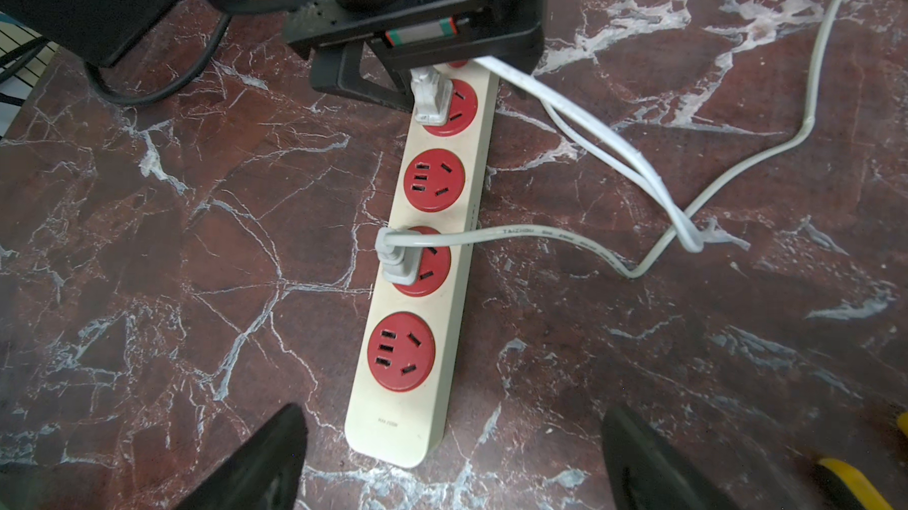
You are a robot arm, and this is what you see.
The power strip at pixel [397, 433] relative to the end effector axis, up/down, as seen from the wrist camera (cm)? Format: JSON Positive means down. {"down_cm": 7.1}
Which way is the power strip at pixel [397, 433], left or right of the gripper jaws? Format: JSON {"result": "left"}
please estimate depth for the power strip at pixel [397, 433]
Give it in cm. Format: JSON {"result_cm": 16.8}
